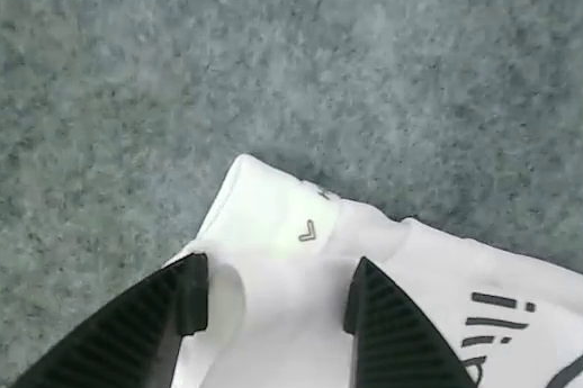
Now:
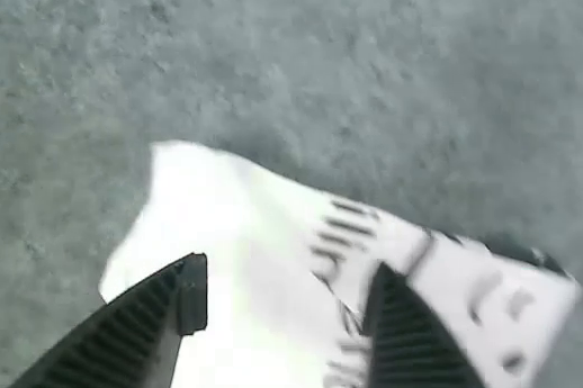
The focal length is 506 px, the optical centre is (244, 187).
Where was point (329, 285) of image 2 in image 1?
hidden
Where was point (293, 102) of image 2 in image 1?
[400, 61]
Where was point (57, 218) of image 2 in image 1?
[70, 198]
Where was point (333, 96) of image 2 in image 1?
[458, 56]
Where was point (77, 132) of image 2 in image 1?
[99, 84]
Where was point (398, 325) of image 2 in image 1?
on the gripper
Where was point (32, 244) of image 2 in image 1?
[35, 233]
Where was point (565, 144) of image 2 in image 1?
out of view
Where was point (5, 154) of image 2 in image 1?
[1, 108]
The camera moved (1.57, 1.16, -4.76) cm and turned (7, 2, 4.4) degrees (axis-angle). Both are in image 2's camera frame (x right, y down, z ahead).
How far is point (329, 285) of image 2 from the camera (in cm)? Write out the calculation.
In image 1: hidden, so can't triangulate
Estimated depth ≈ 18.2 cm
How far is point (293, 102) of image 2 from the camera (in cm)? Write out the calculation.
In image 1: (400, 61)
Lens distortion: small
Without the rotation = (400, 61) rotated by (-7, -2, -4.4) degrees = (370, 115)
Disparity in x = 370 - 293 = 77 px
Pixels from centre = 370 - 244 = 126 px
Depth = (focal length * move right - pixels from centre * move ahead) / disparity = (506 * 1.57 - 126 * (-4.76)) / 77 = (794.42 - (-599.76)) / 77 = 1394.18 / 77 = 18.1 cm
